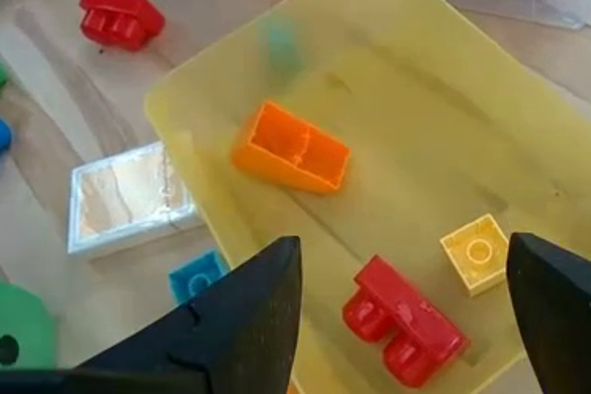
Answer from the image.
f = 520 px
Input: Give your best guess for how wide the orange block at [286, 152] is. Answer in centimetres. Answer in JSON.
Output: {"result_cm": 4.2}
Input: Please tell me whether the red block at [389, 307] or the orange block at [286, 152] is farther from the camera. Answer in JSON.
Output: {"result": "orange block"}
Input: If you measured the orange block at [286, 152] with a tape, what would you get along its longest side, in centimetres? Answer in JSON.
Output: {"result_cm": 6.7}
